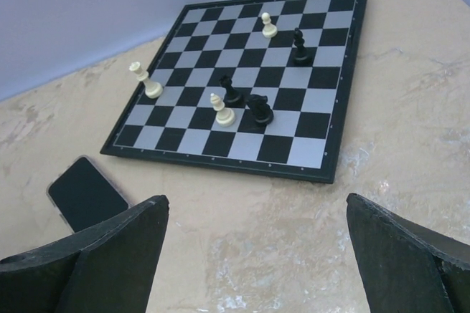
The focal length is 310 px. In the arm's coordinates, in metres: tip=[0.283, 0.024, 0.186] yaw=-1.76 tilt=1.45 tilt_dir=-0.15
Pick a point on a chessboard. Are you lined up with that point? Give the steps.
Chessboard: at (168, 131)
Where the gripper would land, going straight down: (311, 299)
Offset right in the image ≈ -0.159 m
Offset up in the image ≈ 0.209 m
Image right, in the arm's axes = (cos(yaw), sin(yaw)) = (cos(-1.76), sin(-1.76)) = (-0.188, -0.982)
Image up, in the arm's axes = (-sin(yaw), cos(yaw)) = (0.982, -0.188)
Move = offset right × image right + offset up × image up = -0.159 × (-0.188, -0.982) + 0.209 × (0.982, -0.188) = (0.235, 0.117) m
Target = tip + move = (0.283, 0.024) + (0.235, 0.117) = (0.518, 0.141) m
Length of the move = √(0.235² + 0.117²) = 0.263 m
Lined up (within 0.02 m)? 0.263 ≥ 0.02, so no
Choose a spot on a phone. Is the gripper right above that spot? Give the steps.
Phone: at (87, 200)
Where the gripper would land, going straight down: (311, 299)
Offset right in the image ≈ -0.274 m
Offset up in the image ≈ 0.134 m
Image right, in the arm's axes = (cos(yaw), sin(yaw)) = (cos(-1.76), sin(-1.76)) = (-0.188, -0.982)
Image up, in the arm's axes = (-sin(yaw), cos(yaw)) = (0.982, -0.188)
Move = offset right × image right + offset up × image up = -0.274 × (-0.188, -0.982) + 0.134 × (0.982, -0.188) = (0.183, 0.244) m
Target = tip + move = (0.283, 0.024) + (0.183, 0.244) = (0.466, 0.268) m
Length of the move = √(0.183² + 0.244²) = 0.305 m
Lined up (within 0.02 m)? 0.305 ≥ 0.02, so no
